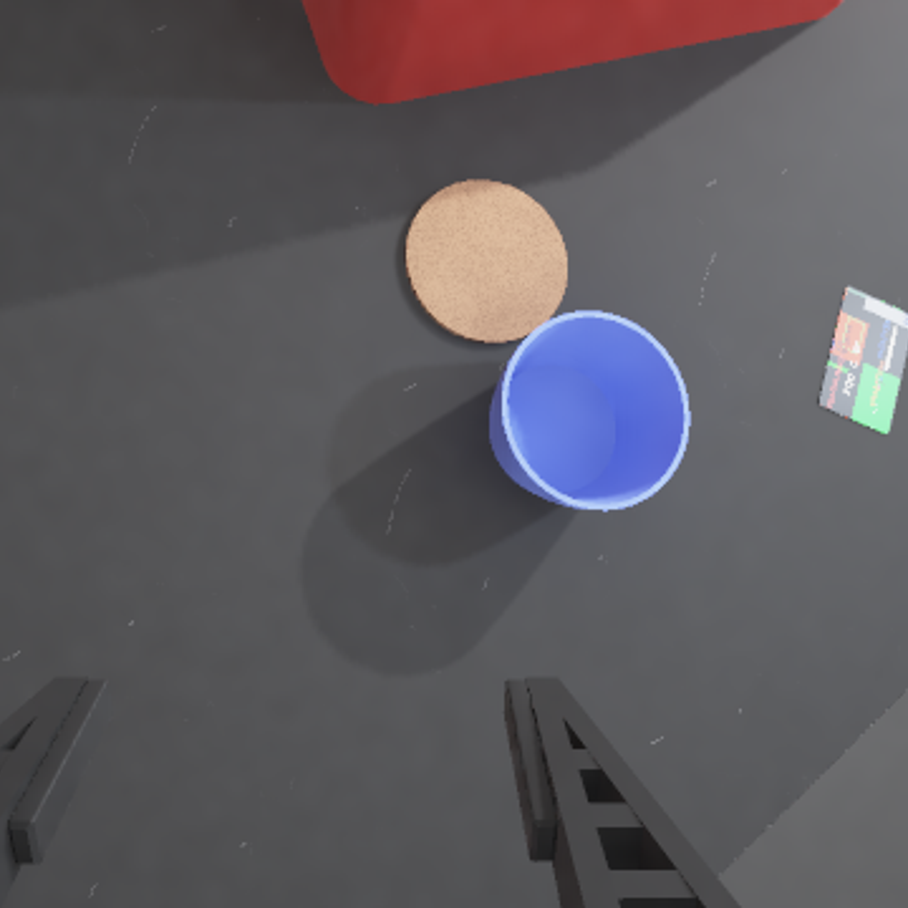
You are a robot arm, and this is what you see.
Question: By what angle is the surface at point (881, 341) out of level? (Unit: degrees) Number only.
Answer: 0

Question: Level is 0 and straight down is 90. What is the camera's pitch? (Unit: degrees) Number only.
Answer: 72

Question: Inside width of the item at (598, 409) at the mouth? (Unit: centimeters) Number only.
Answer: 10

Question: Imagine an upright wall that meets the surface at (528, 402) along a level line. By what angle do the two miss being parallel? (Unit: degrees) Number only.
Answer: 90

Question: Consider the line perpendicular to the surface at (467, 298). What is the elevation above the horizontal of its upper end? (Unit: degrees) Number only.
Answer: 90

